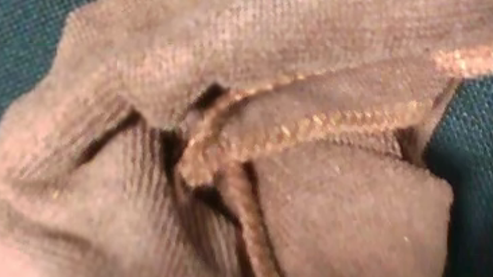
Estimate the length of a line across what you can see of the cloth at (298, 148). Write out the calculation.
Real size ≈ 9.3 cm
Endpoints: (57, 50), (449, 210)
Size in the image = √((449 - 57)² + (210 - 50)²) = 423 px
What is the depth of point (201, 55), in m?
0.148
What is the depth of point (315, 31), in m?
0.148
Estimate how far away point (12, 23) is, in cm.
20.9
